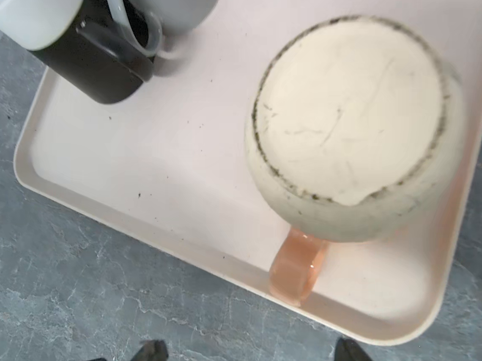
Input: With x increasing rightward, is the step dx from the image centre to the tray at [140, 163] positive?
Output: No.
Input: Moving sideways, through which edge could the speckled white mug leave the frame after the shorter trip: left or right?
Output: Right.
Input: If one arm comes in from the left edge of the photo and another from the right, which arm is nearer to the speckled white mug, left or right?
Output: Right.
